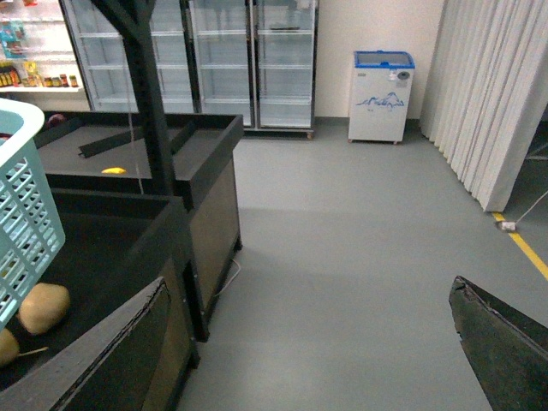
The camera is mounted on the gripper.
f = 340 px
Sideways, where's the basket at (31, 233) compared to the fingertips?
Close to 26.8 centimetres left.
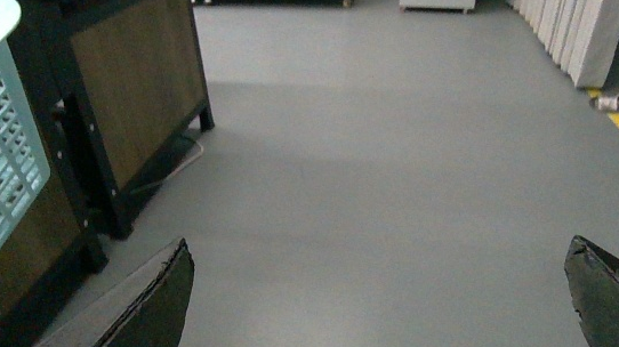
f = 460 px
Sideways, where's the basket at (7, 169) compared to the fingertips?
Close to 30.8 centimetres left.
